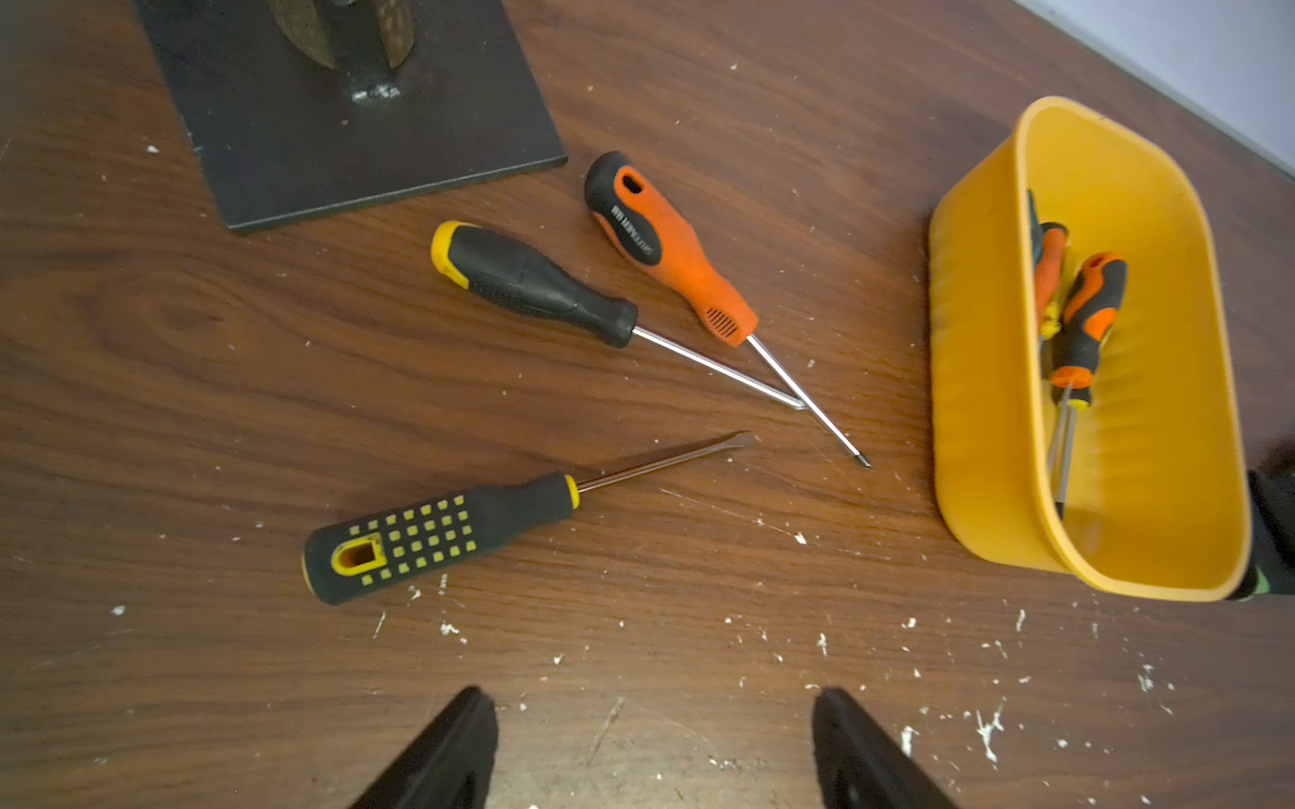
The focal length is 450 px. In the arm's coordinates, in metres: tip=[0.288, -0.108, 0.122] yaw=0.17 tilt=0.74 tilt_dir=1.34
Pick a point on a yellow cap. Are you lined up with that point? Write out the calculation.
Yellow cap: pixel (441, 253)
Spot straight below the gripper: (565, 614)
Error right in the picture ≈ -0.058 m
Error up in the picture ≈ 0.135 m
Picture right, in the arm's axes = (cos(yaw), sin(yaw)) = (cos(0.17), sin(0.17)) = (0.986, 0.169)
Picture up, in the arm's axes = (-sin(yaw), cos(yaw)) = (-0.169, 0.986)
Move = error right × picture right + error up × picture up = -0.058 × (0.986, 0.169) + 0.135 × (-0.169, 0.986) = (-0.080, 0.123) m
Target = tip + move = (0.288, -0.108) + (-0.080, 0.123) = (0.208, 0.015) m
Distance to move = √((-0.080)² + 0.123²) = 0.147 m
Lined up (within 0.02 m)? 0.147 ≥ 0.02, so no
